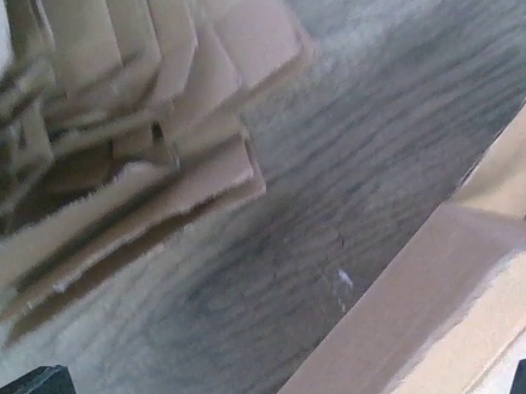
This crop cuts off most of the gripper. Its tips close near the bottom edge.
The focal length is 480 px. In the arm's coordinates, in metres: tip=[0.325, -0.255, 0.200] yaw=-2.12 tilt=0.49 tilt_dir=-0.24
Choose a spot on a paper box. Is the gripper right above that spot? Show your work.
Paper box: at (463, 339)
Going straight down, the gripper lands at: (344, 286)
Gap right in the image ≈ 0.067 m
Gap up in the image ≈ -0.028 m
Image right, in the arm's axes = (cos(yaw), sin(yaw)) = (cos(-2.12), sin(-2.12)) = (-0.522, -0.853)
Image up, in the arm's axes = (-sin(yaw), cos(yaw)) = (0.853, -0.522)
Move = gap right * image right + gap up * image up = 0.067 * (-0.522, -0.853) + (-0.028) * (0.853, -0.522) = (-0.059, -0.043) m
New position = tip + move = (0.325, -0.255) + (-0.059, -0.043) = (0.266, -0.298) m
Distance to move = sqrt((-0.059)^2 + (-0.043)^2) = 0.073 m
Lined up (within 0.02 m)? 0.073 >= 0.02, so no
